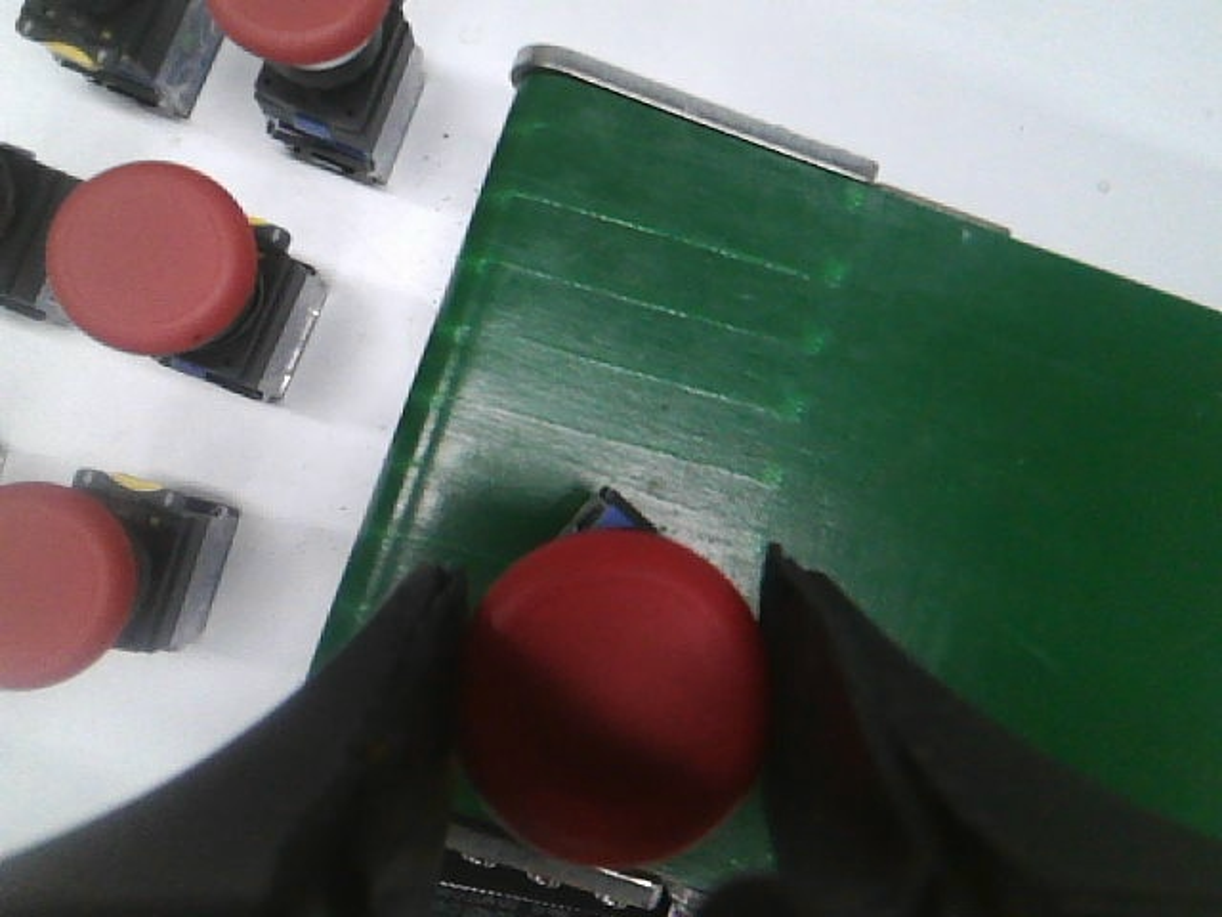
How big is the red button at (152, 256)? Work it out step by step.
True span: about 3.7 cm
Opposite edges: (152, 163), (152, 354)
Span in pixels = 354 - 163 = 191 px
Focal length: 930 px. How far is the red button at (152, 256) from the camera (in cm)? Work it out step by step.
Distance from the camera = focal length * true span / span in pixels = 930 * 3.7 / 191 = 18.0 cm
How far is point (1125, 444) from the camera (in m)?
0.20
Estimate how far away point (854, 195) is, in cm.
20.1
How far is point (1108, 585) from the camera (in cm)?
19.9
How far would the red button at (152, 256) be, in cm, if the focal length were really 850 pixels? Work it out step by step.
Distance from the camera = focal length * true span / span in pixels = 850 * 3.7 / 191 = 16.5 cm
